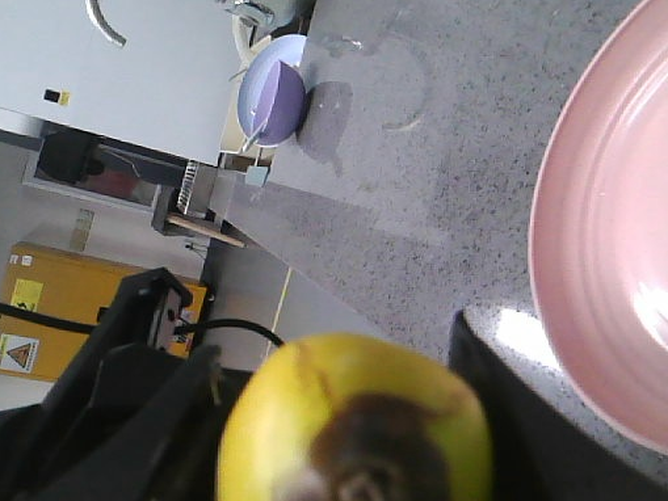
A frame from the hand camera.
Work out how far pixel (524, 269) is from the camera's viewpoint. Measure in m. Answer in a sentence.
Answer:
In camera coordinates, pixel (524, 269) has a depth of 0.369 m.
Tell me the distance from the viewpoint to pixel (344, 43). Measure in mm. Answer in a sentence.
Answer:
The z-distance from the camera to pixel (344, 43) is 827 mm.
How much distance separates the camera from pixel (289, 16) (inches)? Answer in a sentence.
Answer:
From where the picture was taken, pixel (289, 16) is about 43.6 in away.
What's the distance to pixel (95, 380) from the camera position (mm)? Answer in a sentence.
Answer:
From where the picture was taken, pixel (95, 380) is about 218 mm away.
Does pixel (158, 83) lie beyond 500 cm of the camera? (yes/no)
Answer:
no
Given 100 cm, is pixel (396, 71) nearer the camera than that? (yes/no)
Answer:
yes
